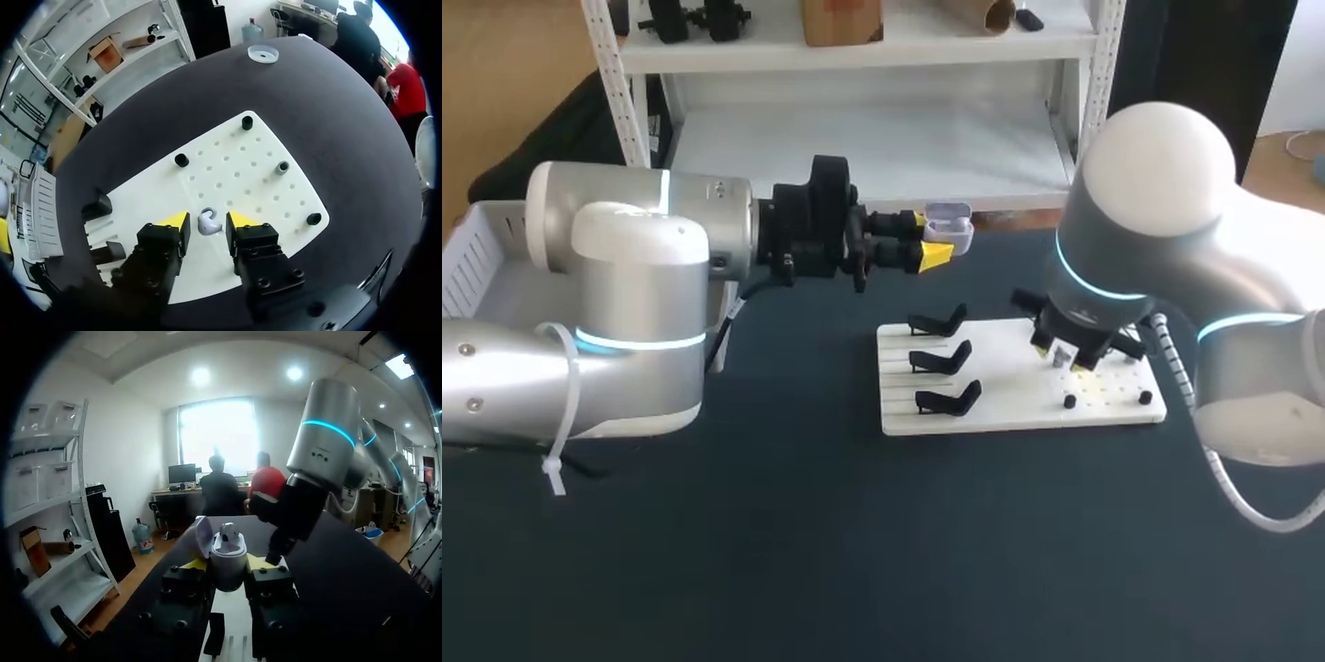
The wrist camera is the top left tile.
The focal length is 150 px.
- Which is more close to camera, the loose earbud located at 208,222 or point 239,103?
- the loose earbud located at 208,222
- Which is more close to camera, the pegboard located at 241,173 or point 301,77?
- the pegboard located at 241,173
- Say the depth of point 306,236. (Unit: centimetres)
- ~10.4 cm
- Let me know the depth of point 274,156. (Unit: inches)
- ~5.5 in
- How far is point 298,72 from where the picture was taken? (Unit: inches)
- ~7.5 in
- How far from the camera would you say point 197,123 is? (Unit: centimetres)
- ~18.0 cm
